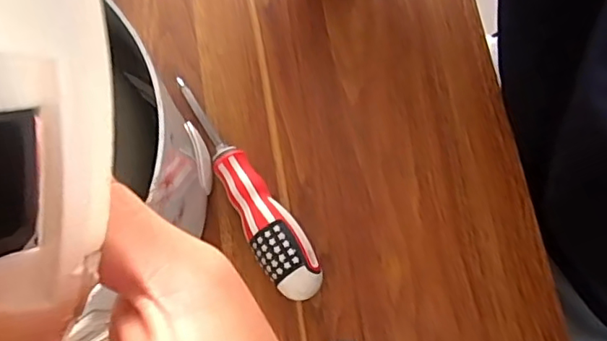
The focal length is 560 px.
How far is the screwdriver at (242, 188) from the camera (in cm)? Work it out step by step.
Edges: (177, 76), (297, 301)
Real span parallel to the image plane: about 17.8 cm
Span in pixels = sqrt((297 - 177)^2 + (301 - 76)^2) = 255 px
Depth = focal length * real span / span in pixels = 560 * 17.8 / 255 = 39.1 cm
